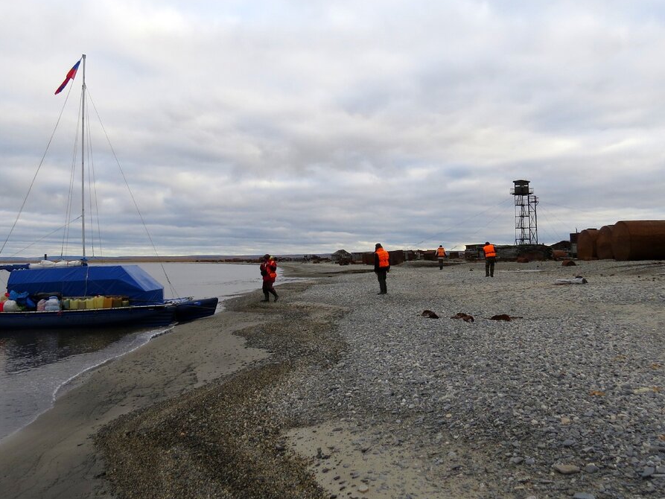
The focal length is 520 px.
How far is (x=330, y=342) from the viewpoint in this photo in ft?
44.8

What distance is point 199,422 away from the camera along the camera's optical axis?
817cm

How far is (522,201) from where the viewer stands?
6830cm

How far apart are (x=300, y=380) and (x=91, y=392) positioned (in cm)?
545

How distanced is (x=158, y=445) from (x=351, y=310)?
43.2ft

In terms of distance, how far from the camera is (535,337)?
451 inches

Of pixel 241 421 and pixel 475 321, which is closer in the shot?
pixel 241 421

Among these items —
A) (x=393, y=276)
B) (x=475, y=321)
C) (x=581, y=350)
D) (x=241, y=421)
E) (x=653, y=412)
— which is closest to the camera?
(x=653, y=412)

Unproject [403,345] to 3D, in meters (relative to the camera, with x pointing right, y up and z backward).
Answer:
(1.57, -2.13, -11.87)

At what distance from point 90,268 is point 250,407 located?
19398mm

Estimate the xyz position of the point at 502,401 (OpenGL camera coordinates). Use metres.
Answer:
(2.28, -2.05, -7.31)

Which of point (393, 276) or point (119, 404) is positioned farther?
point (393, 276)

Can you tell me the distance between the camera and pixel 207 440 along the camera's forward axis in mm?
7432

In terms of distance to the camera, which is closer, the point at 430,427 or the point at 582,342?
the point at 430,427

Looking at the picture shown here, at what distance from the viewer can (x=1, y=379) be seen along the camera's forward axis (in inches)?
579

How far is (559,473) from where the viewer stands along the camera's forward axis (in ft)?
17.6

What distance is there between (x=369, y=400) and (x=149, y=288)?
62.5 feet

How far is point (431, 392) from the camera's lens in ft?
26.6

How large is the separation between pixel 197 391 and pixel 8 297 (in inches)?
735

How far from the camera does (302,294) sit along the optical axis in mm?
30891

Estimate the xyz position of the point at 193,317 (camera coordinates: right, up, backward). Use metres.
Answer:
(-6.61, -3.22, -24.37)

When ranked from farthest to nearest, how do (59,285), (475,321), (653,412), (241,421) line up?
(59,285)
(475,321)
(241,421)
(653,412)

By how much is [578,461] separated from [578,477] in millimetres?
333
